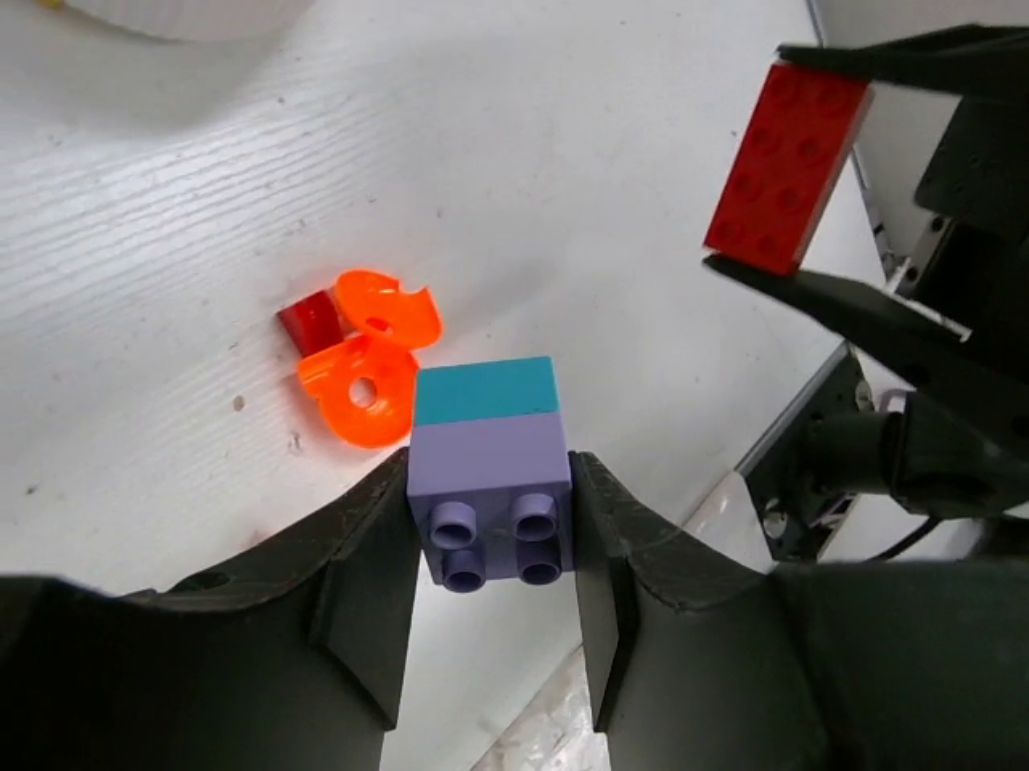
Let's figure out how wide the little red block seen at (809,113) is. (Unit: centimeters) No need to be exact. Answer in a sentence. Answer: To grasp the little red block seen at (809,113), the gripper must open about 3 centimeters.
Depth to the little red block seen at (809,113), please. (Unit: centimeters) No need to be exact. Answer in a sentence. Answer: Relative to the camera, the little red block seen at (809,113) sits at a depth of 20 centimeters.
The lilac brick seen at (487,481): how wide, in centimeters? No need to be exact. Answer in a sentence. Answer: The lilac brick seen at (487,481) is approximately 3 centimeters in width.
